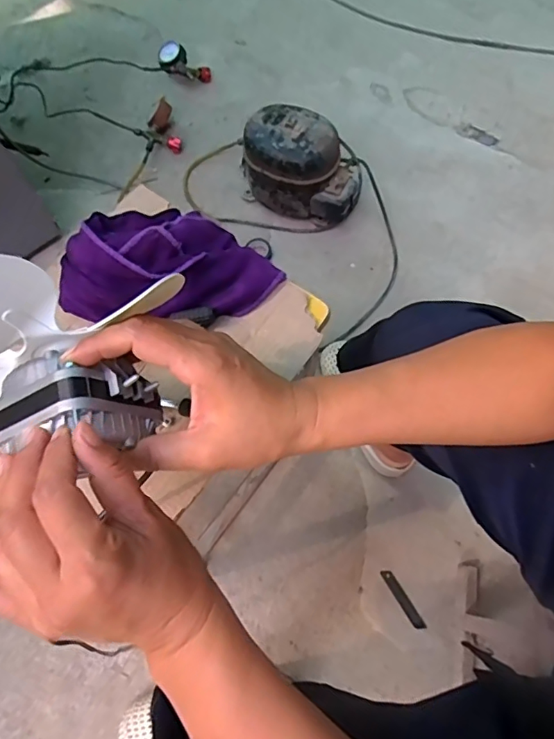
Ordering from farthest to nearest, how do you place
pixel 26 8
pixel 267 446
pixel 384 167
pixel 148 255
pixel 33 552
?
1. pixel 26 8
2. pixel 384 167
3. pixel 148 255
4. pixel 267 446
5. pixel 33 552

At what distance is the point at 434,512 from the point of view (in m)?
0.82

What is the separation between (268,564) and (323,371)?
13.41 inches

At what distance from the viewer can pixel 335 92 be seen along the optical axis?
114.3 centimetres

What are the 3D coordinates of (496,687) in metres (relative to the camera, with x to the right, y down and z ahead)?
(0.184, 0.267, 0.421)

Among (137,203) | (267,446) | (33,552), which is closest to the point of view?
(33,552)

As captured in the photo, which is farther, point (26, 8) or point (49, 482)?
point (26, 8)

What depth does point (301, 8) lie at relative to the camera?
122.1 centimetres

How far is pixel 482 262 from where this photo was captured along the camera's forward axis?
3.243ft

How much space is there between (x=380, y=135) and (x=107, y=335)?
98.7 cm

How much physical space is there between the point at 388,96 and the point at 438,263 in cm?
45.1

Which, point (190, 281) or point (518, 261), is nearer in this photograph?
point (190, 281)

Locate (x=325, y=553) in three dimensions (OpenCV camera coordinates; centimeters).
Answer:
(8.0, 30.0, 81.5)

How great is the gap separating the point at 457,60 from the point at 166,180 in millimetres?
725

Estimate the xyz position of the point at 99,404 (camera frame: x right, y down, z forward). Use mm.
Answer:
(-99, 19, 279)

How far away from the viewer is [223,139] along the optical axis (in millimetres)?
1166

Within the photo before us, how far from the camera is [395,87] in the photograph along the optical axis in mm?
1155

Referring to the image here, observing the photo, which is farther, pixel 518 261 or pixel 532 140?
pixel 532 140

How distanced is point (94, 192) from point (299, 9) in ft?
2.23

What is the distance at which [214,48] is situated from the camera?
1.20 m

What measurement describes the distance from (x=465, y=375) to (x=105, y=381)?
0.741ft

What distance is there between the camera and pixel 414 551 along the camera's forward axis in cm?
80.8

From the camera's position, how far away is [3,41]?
125.3cm
